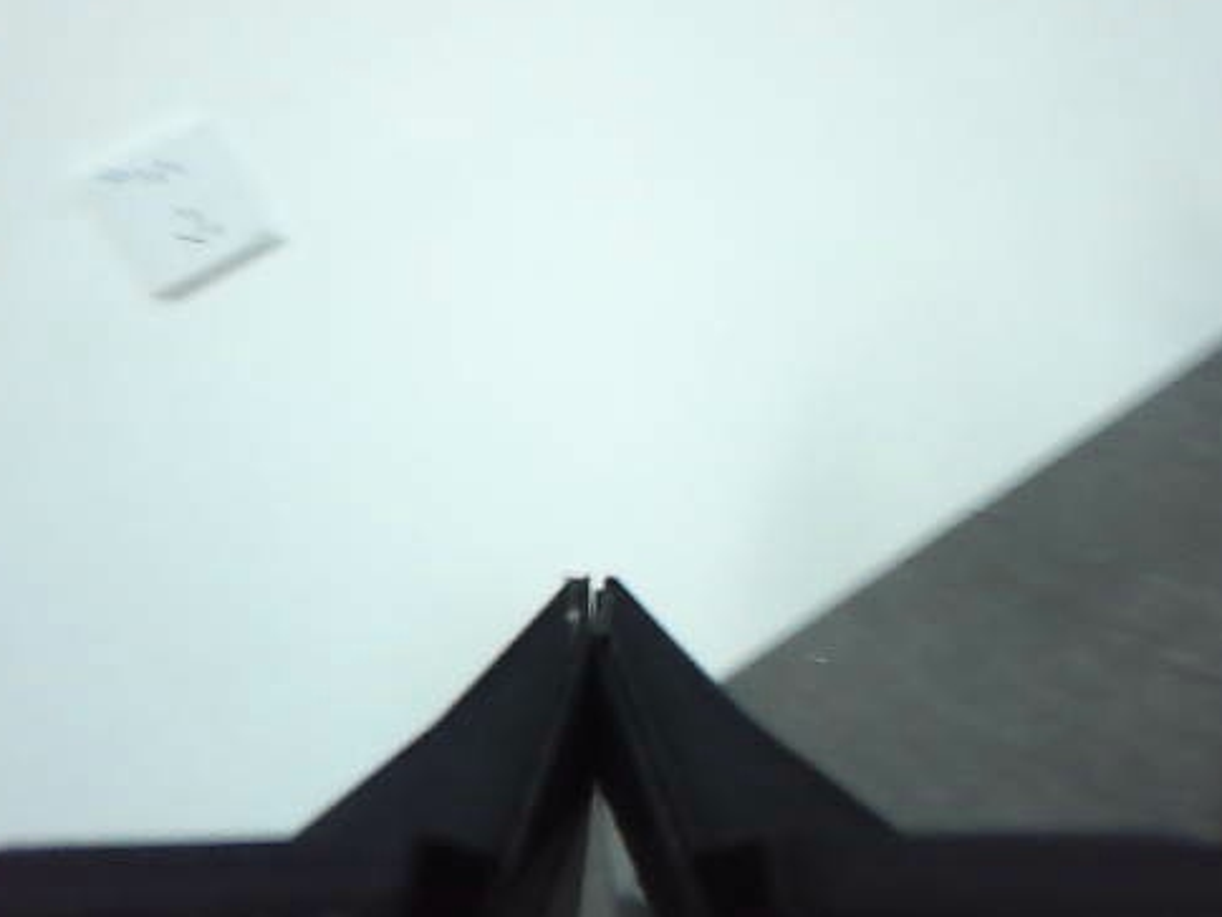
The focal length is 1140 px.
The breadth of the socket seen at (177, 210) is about 0.09 meters.
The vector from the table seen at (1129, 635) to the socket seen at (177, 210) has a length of 0.67 meters.
